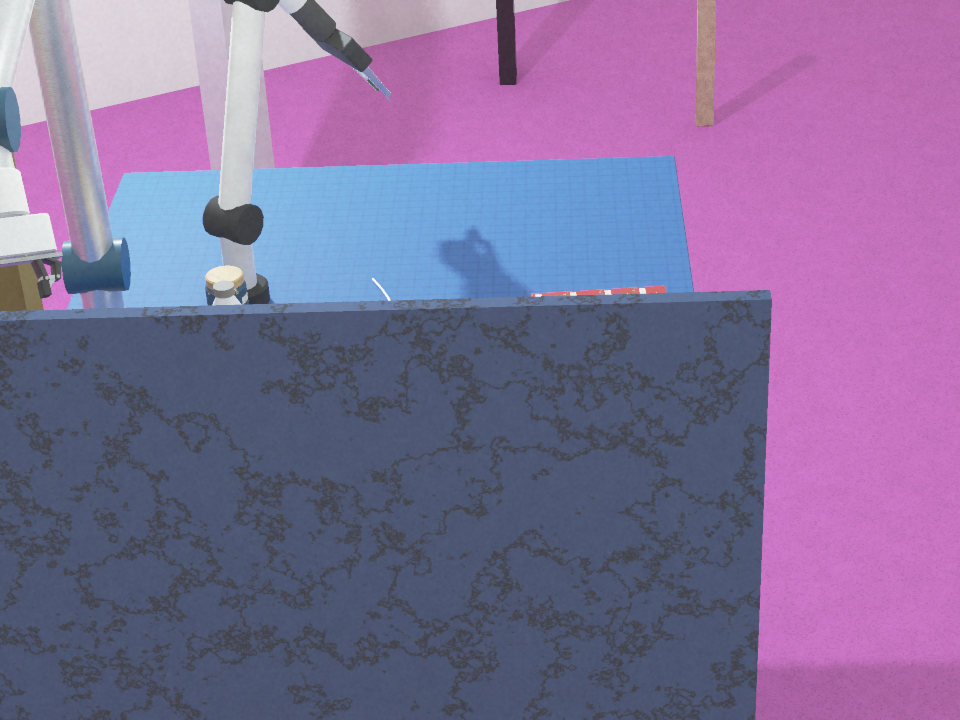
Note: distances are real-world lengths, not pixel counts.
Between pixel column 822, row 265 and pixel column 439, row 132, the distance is 1.38 m.
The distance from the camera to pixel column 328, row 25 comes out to 3.06 m.
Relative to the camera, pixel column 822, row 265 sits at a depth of 4.94 m.
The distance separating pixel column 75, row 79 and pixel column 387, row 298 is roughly 0.62 m.
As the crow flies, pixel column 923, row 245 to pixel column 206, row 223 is 2.62 m.
